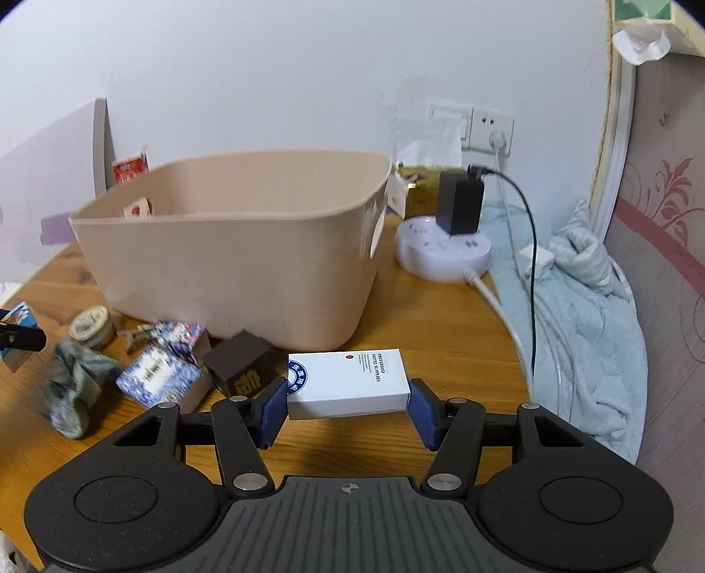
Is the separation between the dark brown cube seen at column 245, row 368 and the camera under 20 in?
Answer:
yes
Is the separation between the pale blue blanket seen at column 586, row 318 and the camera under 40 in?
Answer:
yes
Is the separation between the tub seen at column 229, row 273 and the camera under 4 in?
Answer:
no
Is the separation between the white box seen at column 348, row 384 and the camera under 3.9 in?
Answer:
no
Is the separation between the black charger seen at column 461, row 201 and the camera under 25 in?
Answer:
yes
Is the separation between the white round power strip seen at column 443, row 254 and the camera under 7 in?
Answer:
no
